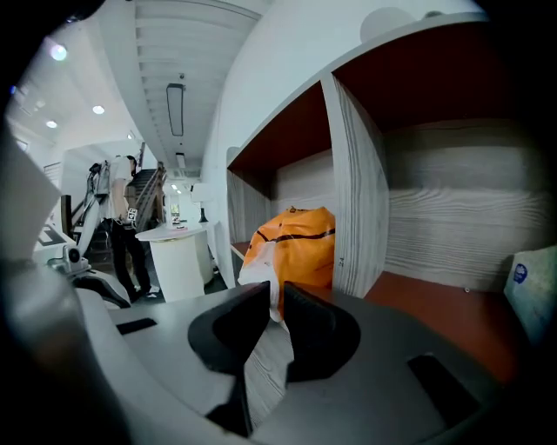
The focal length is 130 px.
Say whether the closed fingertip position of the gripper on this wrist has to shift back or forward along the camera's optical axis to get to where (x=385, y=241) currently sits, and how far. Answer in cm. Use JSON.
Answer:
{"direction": "forward", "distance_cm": 3.7}

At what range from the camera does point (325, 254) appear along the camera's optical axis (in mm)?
117

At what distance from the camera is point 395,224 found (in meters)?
0.145

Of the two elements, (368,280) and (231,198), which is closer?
(368,280)

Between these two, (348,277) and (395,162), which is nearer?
(348,277)

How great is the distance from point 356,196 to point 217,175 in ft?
4.372

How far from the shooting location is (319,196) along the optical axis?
0.248m

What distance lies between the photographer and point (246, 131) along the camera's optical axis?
53.3 cm

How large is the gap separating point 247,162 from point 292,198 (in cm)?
13.6

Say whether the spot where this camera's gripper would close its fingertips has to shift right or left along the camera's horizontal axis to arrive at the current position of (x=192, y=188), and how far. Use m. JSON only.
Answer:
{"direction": "left", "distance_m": 0.804}

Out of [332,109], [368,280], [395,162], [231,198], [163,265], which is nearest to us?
[332,109]

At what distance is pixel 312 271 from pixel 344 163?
9.3cm

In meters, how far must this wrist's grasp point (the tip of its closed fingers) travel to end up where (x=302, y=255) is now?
0.036

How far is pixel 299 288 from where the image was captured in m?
0.095

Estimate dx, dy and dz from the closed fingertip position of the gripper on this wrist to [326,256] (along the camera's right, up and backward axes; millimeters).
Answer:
(52, 18, -11)

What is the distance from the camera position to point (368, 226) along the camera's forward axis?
3.86 inches

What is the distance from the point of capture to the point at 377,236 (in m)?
0.117

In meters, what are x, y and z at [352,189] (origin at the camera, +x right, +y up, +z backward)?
(0.047, 0.019, -0.077)

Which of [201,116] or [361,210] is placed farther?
[201,116]

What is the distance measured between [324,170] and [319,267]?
0.187 meters

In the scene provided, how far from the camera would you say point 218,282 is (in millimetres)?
1397

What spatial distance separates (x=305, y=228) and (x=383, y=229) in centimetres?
10.0

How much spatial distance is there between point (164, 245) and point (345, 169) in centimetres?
88.1

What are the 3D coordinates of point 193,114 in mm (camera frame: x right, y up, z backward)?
(-1464, 1815, -1665)

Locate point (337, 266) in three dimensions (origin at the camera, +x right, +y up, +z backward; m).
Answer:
(0.041, -0.033, -0.085)

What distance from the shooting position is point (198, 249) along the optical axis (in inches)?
47.88

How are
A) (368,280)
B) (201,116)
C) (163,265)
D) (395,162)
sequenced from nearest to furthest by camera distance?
(368,280) < (395,162) < (163,265) < (201,116)
